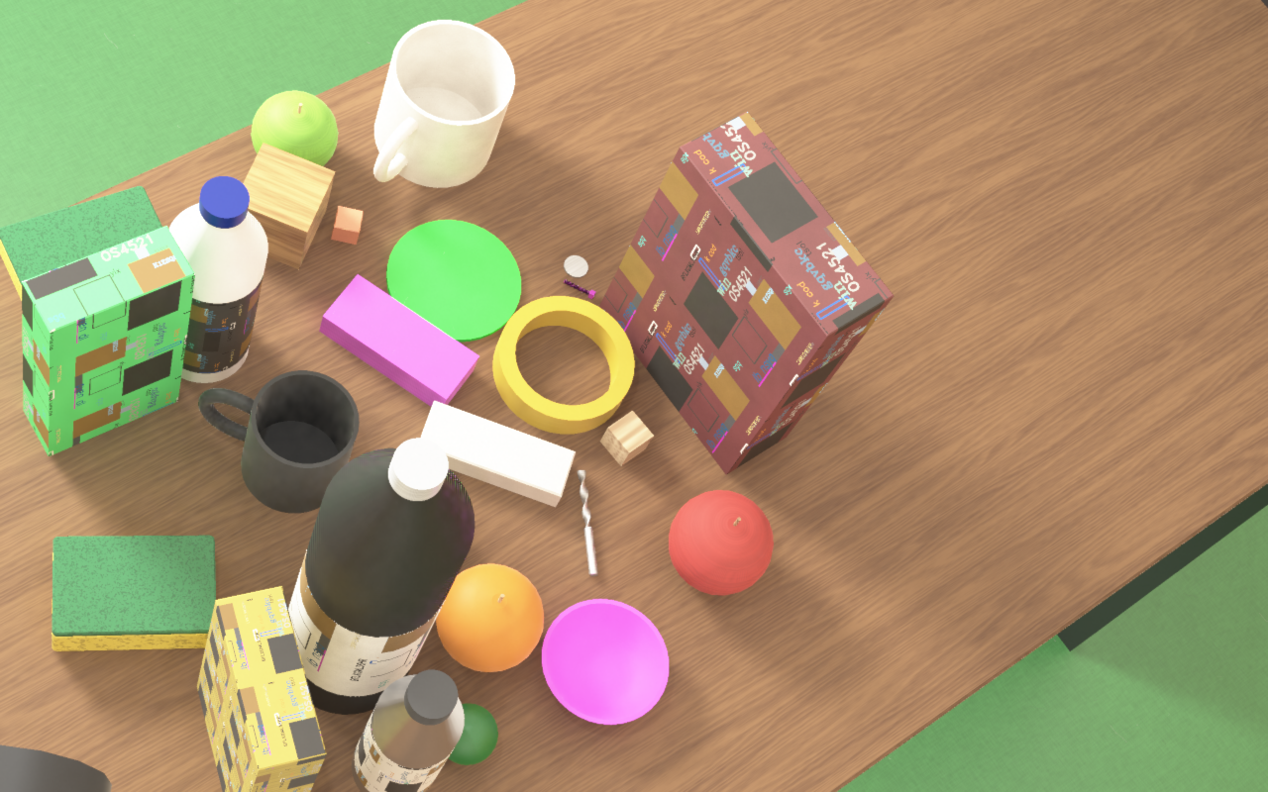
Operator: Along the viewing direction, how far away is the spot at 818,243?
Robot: 1.35 meters
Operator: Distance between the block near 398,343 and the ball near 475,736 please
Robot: 0.29 meters
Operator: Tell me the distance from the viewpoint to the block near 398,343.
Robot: 1.47 meters
